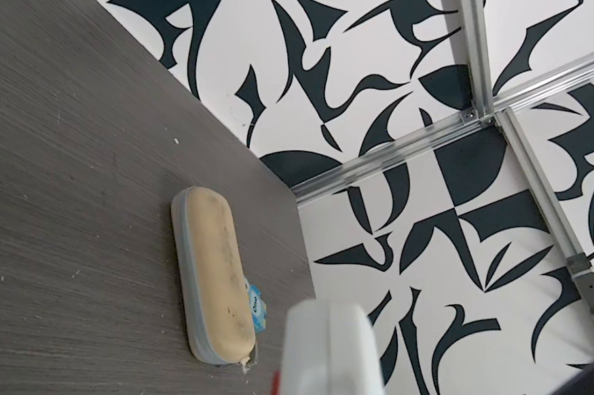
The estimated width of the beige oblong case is 65 millimeters.
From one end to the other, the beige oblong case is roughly 175 millimeters.
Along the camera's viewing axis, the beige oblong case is 458 millimeters out.
